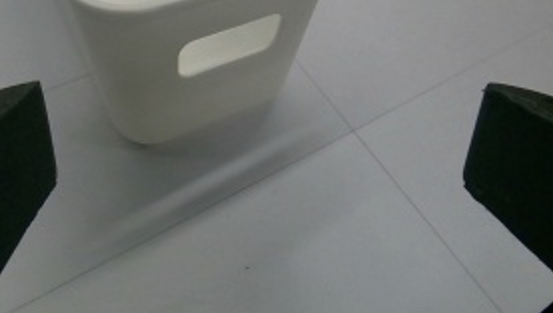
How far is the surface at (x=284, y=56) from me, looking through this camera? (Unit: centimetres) The surface at (x=284, y=56) has a depth from the camera of 18.5 cm.
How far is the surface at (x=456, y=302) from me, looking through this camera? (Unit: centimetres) The surface at (x=456, y=302) has a depth from the camera of 19.2 cm.
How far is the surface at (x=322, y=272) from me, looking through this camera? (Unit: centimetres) The surface at (x=322, y=272) has a depth from the camera of 18.7 cm.
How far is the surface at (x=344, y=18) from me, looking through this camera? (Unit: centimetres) The surface at (x=344, y=18) has a depth from the camera of 25.9 cm.
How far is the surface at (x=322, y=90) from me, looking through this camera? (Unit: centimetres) The surface at (x=322, y=90) has a depth from the camera of 23.1 cm.
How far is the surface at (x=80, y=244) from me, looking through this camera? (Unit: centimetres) The surface at (x=80, y=244) has a depth from the camera of 17.4 cm.
